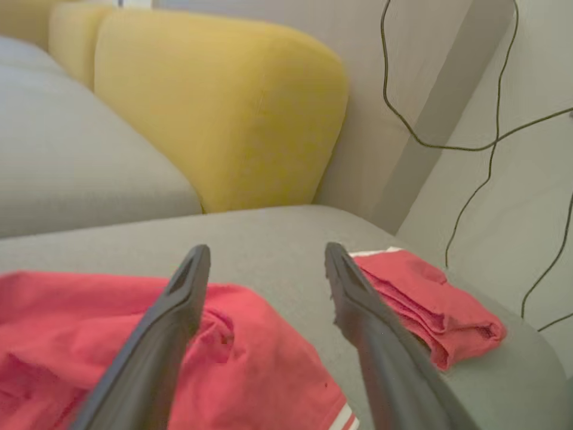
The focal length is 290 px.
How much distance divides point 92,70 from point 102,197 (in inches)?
43.52

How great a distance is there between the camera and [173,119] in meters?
0.720

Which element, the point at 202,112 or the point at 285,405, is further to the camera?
the point at 202,112

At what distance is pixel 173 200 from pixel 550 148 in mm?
843

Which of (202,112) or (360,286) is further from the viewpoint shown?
(202,112)

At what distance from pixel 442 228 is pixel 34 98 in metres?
1.195

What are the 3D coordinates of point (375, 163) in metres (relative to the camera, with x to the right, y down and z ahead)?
(0.206, -0.120, 0.696)

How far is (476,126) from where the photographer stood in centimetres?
77.0

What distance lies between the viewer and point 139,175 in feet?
1.852

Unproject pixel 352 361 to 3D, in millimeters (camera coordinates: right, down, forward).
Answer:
(60, 134, 276)

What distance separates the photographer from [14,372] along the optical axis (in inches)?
5.56

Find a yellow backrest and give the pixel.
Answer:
[216,108]

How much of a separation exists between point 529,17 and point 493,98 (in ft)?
0.617

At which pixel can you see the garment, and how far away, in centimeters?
[2,341], 14.8 centimeters

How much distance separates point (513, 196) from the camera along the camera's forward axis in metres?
0.736

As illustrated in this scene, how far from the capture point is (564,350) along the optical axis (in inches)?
27.26

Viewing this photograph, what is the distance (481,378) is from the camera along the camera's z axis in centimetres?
31.9

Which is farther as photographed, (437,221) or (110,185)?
(437,221)

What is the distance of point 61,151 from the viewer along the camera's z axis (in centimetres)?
51.5
